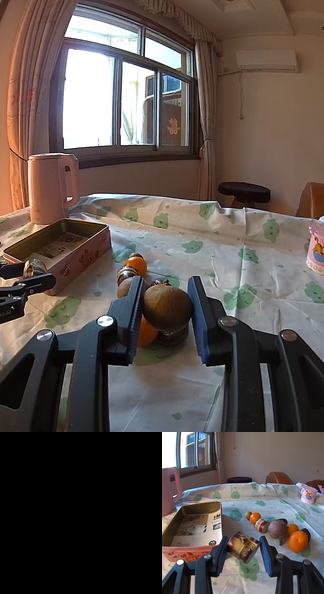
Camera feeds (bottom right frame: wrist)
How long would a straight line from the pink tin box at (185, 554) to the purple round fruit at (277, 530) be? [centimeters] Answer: 19.9 cm
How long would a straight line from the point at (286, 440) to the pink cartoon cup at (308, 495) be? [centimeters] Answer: 244.3 cm
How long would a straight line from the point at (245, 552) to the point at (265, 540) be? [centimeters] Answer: 2.7 cm
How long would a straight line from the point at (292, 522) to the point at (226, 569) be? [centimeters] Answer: 24.4 cm
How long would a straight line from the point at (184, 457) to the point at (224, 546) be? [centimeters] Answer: 179.4 cm
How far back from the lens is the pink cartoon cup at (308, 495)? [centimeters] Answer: 40.6 cm or so.
